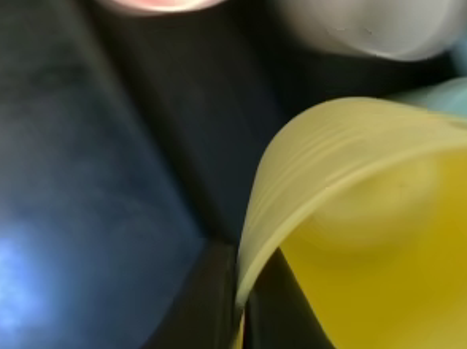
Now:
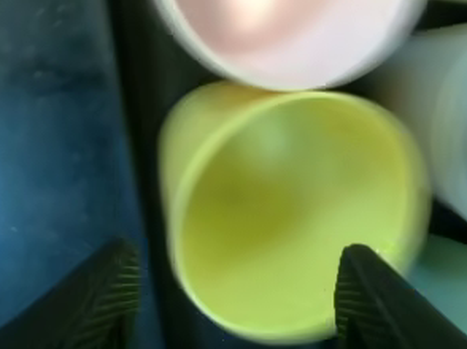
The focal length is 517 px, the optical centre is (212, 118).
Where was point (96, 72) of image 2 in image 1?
[77, 62]
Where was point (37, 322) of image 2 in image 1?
on the gripper
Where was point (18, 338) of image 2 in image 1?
on the gripper
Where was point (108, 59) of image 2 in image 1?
[90, 49]
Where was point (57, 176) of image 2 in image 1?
[85, 145]
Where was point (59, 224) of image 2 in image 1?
[99, 179]
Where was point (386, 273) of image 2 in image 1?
on the gripper
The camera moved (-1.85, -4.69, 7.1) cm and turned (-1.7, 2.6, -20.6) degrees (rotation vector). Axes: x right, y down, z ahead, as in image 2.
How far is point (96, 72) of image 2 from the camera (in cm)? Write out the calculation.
Same point in image 1: (77, 62)
Lens distortion: small
Without the rotation = (77, 62) rotated by (1.7, -2.6, 20.6) degrees = (83, -3)
Disparity in y = -3 − 72 = -75 px
Pixels from centre = -3 − 118 = -121 px
Depth = (focal length × move down − pixels from centre × move ahead) ÷ disparity = (517 × (-4.69) − (-121) × 7.1) ÷ (-75) = (-2424.73 − (-859.1)) ÷ (-75) = -1565.63 ÷ (-75) = 20.9 cm
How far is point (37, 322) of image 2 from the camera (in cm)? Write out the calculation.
Same point in image 1: it moves with the camera, so can't triangulate
Depth ≈ 6.9 cm
